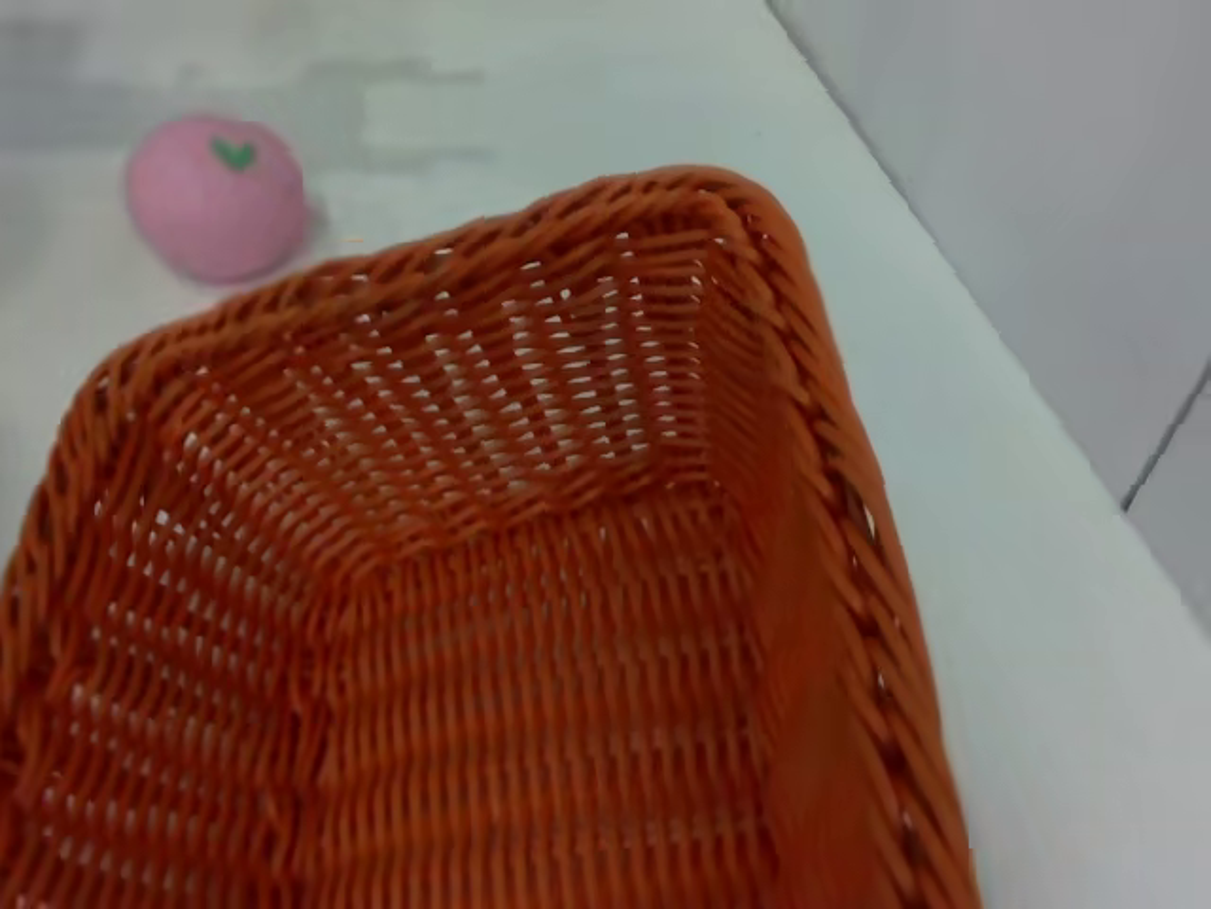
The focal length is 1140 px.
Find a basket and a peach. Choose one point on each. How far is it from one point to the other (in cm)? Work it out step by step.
Basket: pixel (532, 627), depth ≈ 37.6 cm
Peach: pixel (218, 196), depth ≈ 44.3 cm
Offset across the image ≈ 20.0 cm
Depth offset = 44.3 - 37.6 = 6.7 cm
Distance = √(offset across the image² + depth offset²) = √(20.0² + 6.7²) = 21.1 cm
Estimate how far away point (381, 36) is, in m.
0.61
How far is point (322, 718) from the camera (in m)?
0.37
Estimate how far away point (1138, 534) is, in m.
0.41
